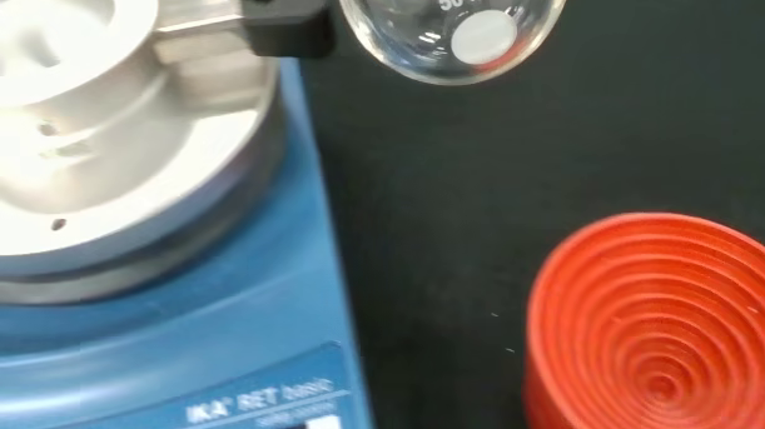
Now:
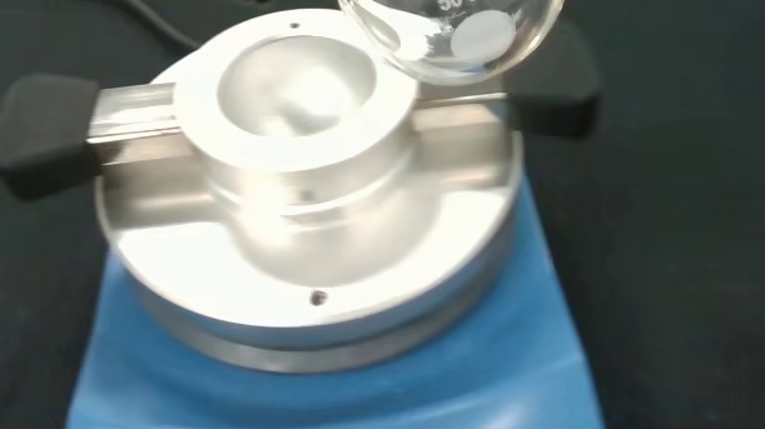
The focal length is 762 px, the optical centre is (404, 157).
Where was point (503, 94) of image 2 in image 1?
[242, 20]
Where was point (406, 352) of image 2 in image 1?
[169, 273]
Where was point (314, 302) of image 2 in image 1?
[55, 228]
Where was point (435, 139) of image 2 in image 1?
[190, 71]
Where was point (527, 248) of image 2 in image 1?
[300, 172]
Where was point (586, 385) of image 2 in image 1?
[336, 284]
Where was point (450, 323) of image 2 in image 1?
[212, 243]
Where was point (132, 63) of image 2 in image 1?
out of view
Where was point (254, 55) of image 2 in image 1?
[6, 4]
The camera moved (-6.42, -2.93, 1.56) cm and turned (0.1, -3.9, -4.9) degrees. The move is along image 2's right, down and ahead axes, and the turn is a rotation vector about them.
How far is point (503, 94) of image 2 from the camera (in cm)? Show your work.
Match in image 1: (242, 20)
Lens distortion: small
Corrected for the turn = (242, 20) rotated by (-0.1, 3.9, 4.9) degrees = (308, 12)
Shift in x = 308 − 503 = -195 px
Pixels from centre = 308 − 404 = -96 px
Depth = (focal length × move right − pixels from centre × move ahead) / shift = (762 × (-6.42) − (-96) × 1.56) / (-195) = (-4892.04 − (-149.76)) / (-195) = -4742.28 / (-195) = 24.3 cm
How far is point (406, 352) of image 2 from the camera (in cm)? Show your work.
Match in image 1: (169, 273)
Lens distortion: small
Corrected for the turn = (169, 273) rotated by (-0.1, 3.9, 4.9) degrees = (216, 254)
Shift in x = 216 − 406 = -190 px
Pixels from centre = 216 − 404 = -188 px
Depth = (focal length × move right − pixels from centre × move ahead) / shift = (762 × (-6.42) − (-188) × 1.56) / (-190) = (-4892.04 − (-293.28)) / (-190) = -4598.76 / (-190) = 24.2 cm
